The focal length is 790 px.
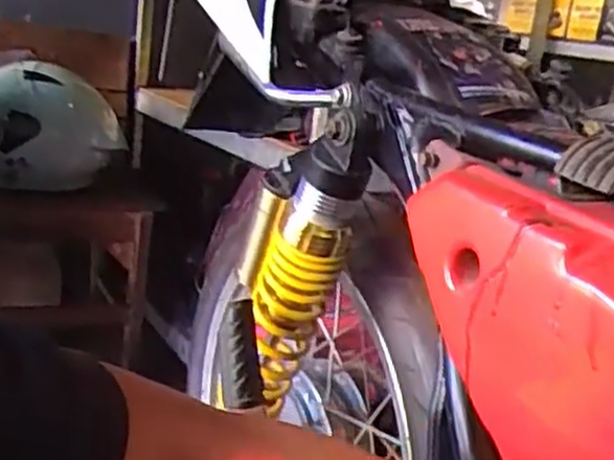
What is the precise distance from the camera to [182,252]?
77.21 inches

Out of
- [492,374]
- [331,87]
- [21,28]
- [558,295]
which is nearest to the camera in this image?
[558,295]

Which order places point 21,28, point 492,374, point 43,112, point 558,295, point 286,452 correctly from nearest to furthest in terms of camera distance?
point 286,452
point 558,295
point 492,374
point 43,112
point 21,28

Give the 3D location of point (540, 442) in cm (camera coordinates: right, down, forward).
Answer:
(12.6, 11.5, 43.0)

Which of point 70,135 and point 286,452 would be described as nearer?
point 286,452

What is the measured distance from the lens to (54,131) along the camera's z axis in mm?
1495

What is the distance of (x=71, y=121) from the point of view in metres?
1.51

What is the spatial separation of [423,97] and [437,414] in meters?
0.22

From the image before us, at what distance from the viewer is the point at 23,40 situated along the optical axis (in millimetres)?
1641

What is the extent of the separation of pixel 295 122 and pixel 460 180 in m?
0.82

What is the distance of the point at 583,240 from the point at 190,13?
1.882ft

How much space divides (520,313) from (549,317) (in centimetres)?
1.9

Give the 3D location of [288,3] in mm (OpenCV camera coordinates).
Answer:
(-16, -189, 662)

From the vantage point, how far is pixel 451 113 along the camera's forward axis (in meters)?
0.53

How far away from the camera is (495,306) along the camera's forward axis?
436 millimetres

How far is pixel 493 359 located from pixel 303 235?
211 millimetres

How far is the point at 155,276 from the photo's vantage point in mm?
2022

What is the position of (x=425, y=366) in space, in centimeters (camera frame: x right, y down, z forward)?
(9.5, 11.0, 63.9)

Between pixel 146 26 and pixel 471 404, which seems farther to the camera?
pixel 146 26

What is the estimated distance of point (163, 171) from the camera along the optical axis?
197.5 centimetres

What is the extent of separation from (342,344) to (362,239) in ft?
0.50

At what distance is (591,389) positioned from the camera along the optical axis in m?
0.39

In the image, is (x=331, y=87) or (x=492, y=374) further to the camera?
(x=331, y=87)
